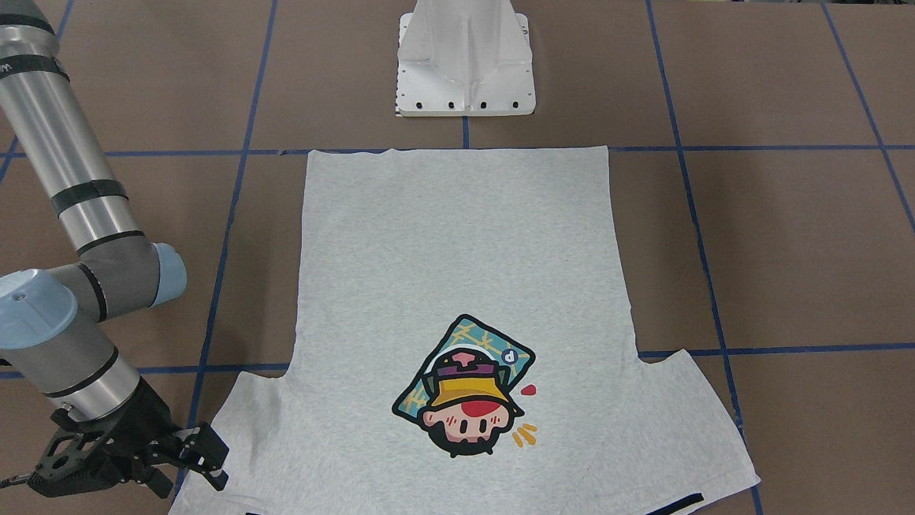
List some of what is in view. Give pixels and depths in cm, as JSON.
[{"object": "grey cartoon print t-shirt", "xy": [465, 381], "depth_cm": 81.4}]
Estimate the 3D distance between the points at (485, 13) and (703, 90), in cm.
46.3
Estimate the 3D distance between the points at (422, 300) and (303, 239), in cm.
22.9
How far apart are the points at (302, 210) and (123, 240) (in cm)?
30.0
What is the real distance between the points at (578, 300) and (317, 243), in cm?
43.7
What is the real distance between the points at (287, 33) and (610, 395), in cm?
94.9
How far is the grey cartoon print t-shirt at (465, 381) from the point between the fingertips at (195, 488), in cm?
37.5
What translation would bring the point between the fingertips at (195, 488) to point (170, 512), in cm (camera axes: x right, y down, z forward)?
-4.7, 4.1, 2.6
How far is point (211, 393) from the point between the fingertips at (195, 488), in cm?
14.8
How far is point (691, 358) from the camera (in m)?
0.84
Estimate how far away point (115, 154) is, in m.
0.96
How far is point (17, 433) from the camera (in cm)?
75.9
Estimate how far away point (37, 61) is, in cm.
64.8
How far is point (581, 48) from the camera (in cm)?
112.3
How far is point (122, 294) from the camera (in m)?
0.65
